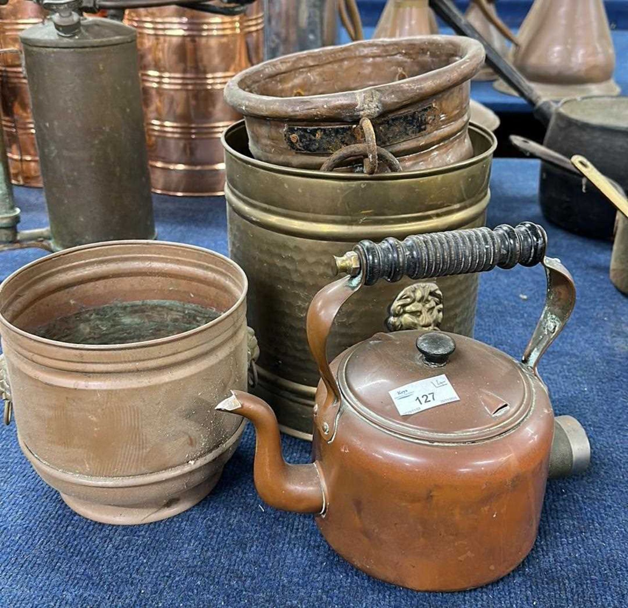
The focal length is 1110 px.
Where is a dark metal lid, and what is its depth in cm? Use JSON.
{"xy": [436, 385], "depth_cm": 91.4}
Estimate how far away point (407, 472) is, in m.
0.886
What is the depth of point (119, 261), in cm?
111.6
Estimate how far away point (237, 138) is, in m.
1.221
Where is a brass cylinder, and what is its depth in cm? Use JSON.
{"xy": [328, 228], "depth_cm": 103.1}
